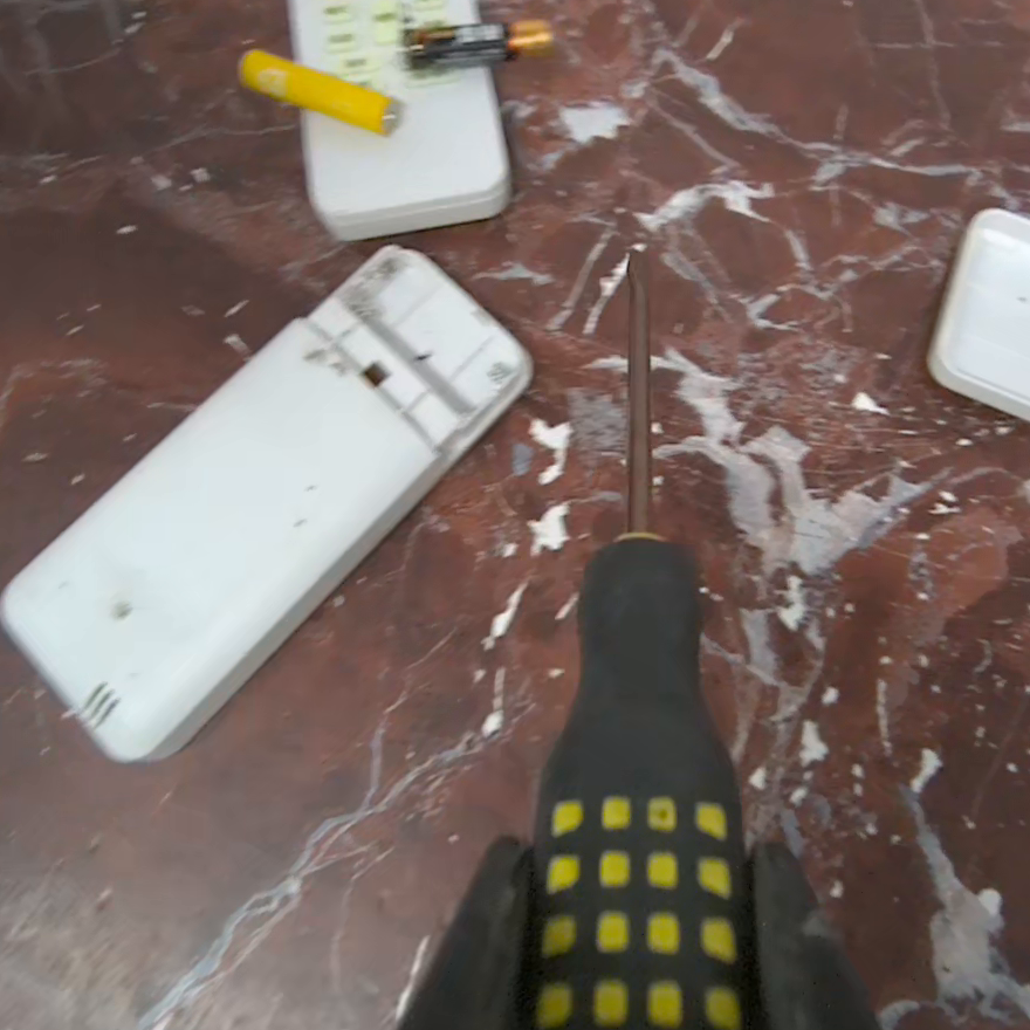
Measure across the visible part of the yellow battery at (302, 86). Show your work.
True size ≈ 4.7 cm
Edge pixels: (240, 64), (398, 121)
Size in the image = √((398 - 240)² + (121 - 64)²) = 168 px
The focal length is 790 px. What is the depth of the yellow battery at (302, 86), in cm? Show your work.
Distance = focal length × true size / size in the image = 790 × 4.7 / 168 = 22.1 cm
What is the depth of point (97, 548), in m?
0.19
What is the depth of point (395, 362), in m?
0.21
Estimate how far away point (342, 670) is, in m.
0.20
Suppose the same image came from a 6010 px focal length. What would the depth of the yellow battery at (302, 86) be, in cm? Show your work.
Distance = focal length × true size / size in the image = 6010 × 4.7 / 168 = 168.1 cm
